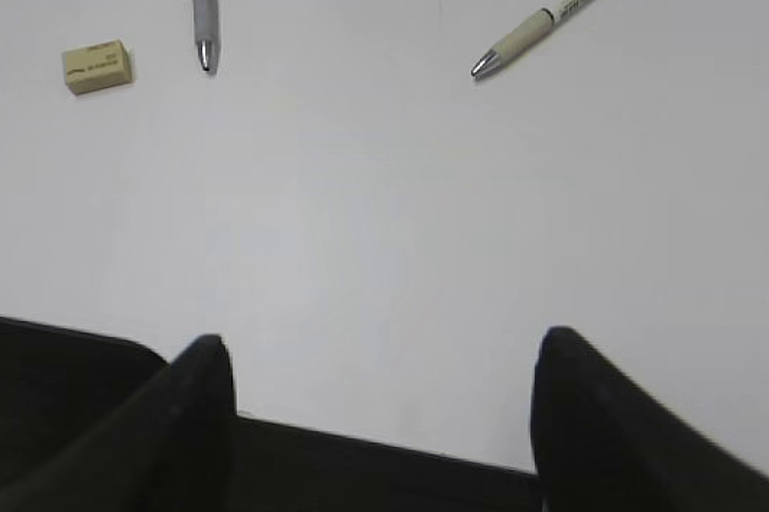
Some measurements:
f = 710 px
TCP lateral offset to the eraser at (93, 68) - Left: 14.9 cm
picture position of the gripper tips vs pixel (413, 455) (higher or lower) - Higher
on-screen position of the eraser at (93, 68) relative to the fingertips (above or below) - Above
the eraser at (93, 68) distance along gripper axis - 28.7 cm
